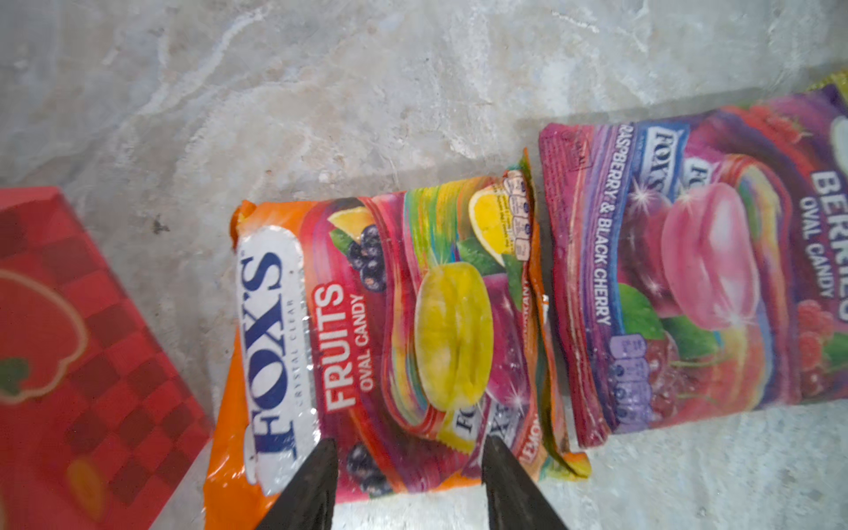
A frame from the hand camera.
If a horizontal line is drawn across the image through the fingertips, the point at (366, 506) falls below it.
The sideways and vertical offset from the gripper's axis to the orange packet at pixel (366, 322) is 15 millimetres left and 24 millimetres up.
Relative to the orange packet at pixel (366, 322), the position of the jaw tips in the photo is lower.
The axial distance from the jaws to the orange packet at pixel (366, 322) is 35 millimetres.
